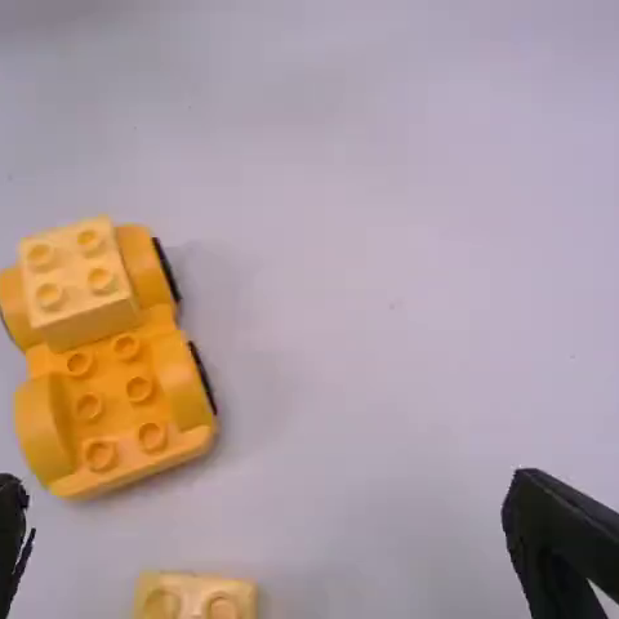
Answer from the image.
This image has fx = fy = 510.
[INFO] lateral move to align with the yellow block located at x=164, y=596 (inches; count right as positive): -1
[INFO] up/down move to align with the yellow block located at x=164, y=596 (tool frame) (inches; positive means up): -2
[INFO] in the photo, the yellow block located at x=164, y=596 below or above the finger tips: below
